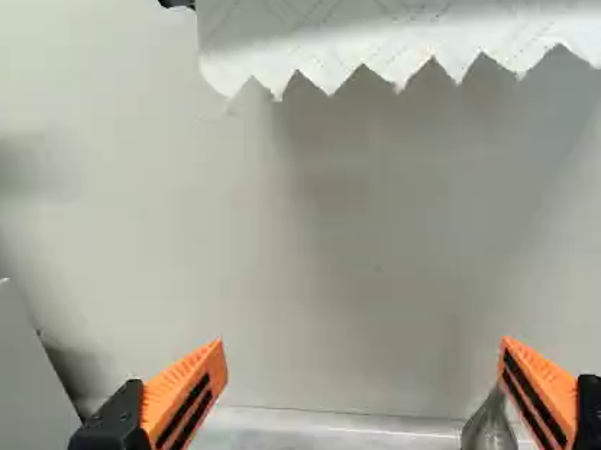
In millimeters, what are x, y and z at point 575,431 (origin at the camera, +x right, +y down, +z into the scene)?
(90, 68, 93)

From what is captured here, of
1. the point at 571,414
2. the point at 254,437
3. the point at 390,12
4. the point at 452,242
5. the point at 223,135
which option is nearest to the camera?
the point at 571,414

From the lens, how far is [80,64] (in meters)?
0.39

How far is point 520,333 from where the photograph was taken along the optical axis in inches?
12.77

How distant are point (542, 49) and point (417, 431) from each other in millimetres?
411

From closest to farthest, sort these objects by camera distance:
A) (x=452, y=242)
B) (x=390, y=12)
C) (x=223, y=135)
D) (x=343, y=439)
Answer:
(x=390, y=12) < (x=452, y=242) < (x=223, y=135) < (x=343, y=439)

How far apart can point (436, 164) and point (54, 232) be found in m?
0.45

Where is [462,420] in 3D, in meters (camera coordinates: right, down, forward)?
(0.197, 0.239, 0.373)

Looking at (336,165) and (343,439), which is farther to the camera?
(343,439)

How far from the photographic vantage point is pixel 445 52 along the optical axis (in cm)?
12.2

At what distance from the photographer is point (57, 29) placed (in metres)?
0.39

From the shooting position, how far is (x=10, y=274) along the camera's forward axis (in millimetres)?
510

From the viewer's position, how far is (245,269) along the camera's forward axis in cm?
40.2

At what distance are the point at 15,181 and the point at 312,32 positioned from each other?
45.7 centimetres

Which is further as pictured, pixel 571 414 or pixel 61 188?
pixel 61 188

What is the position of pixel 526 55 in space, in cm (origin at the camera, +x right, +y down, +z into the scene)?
(7.6, -5.8, 11.3)

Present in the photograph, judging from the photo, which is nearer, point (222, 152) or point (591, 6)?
point (591, 6)

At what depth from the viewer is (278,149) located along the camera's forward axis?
351mm

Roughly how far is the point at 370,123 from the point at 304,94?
0.06m

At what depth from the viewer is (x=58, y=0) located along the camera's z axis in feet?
1.24

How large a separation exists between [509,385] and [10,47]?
524 millimetres

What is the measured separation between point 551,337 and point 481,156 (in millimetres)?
207

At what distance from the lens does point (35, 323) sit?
52.9 cm
